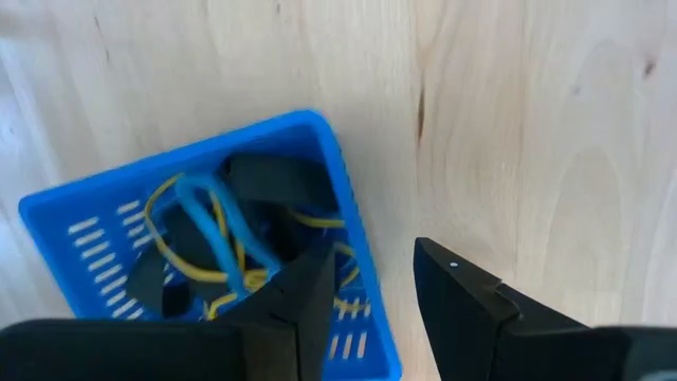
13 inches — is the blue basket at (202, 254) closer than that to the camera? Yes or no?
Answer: yes
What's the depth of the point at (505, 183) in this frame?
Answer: 6.2 inches
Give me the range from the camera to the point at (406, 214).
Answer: 6.8 inches
